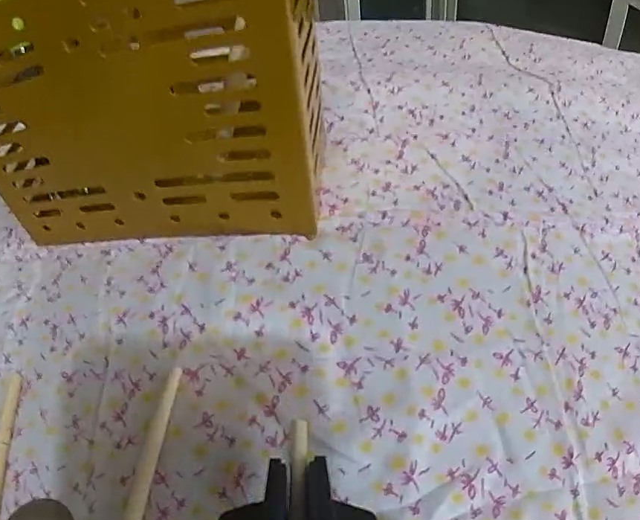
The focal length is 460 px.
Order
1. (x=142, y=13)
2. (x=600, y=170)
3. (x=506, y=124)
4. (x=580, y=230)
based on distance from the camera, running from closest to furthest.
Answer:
(x=142, y=13), (x=580, y=230), (x=600, y=170), (x=506, y=124)

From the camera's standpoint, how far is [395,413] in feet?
0.473

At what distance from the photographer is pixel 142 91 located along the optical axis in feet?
0.480

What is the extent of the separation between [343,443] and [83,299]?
13.0 cm

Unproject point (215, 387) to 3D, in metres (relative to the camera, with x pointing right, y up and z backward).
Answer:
(-0.037, -0.045, -0.155)

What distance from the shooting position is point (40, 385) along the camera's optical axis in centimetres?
15.8

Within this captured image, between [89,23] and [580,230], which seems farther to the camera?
[580,230]

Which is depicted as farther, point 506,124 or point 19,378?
point 506,124

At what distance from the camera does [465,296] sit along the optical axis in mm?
173

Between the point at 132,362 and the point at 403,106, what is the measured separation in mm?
198

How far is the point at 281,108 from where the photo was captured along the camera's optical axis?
0.500 ft

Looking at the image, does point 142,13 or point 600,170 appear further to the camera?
point 600,170

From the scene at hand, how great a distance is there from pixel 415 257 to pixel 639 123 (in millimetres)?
219

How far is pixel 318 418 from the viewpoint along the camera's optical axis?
145mm

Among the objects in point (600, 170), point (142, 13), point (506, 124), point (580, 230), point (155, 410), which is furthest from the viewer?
point (506, 124)

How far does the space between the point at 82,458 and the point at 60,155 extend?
123 millimetres

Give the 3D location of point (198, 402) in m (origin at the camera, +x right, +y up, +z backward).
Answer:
(-0.043, -0.049, -0.152)

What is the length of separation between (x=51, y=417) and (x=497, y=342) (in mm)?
174

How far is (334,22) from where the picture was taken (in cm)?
34.4

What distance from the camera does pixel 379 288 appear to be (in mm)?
178

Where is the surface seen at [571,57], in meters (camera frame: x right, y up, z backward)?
(0.199, 0.172, -0.304)

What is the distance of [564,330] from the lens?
0.160 metres

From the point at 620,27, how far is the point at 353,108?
900 mm
